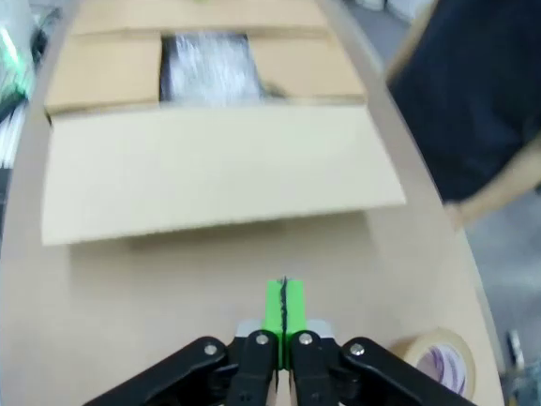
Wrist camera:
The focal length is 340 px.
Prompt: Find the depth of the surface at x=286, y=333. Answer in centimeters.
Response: 11.5 centimeters

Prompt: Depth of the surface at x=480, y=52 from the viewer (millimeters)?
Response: 448 millimeters

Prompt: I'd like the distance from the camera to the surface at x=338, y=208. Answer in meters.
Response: 0.297 meters

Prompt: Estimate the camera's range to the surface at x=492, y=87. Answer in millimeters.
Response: 461 millimeters

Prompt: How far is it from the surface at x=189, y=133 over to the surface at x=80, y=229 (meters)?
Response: 0.131 meters

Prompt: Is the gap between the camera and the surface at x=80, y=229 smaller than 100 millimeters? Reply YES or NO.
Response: NO

